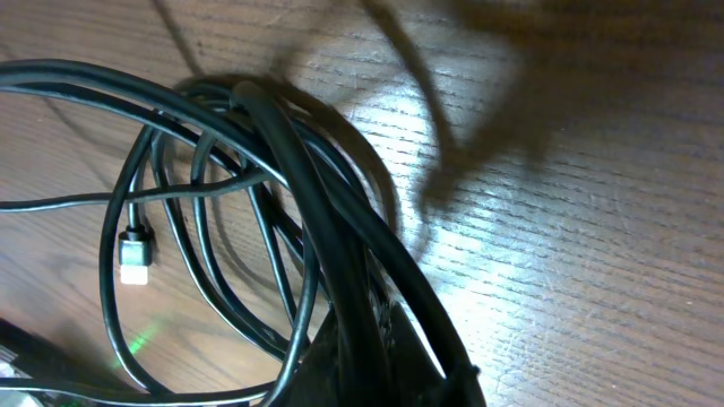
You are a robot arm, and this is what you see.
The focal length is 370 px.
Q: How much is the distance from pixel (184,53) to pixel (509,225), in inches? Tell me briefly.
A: Around 4.5 in.
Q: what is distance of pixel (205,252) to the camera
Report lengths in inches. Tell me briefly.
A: 6.1 in from the camera.
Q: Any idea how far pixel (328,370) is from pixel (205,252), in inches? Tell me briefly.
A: They're about 4.2 in apart.
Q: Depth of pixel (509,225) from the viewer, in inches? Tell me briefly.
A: Approximately 4.1 in.
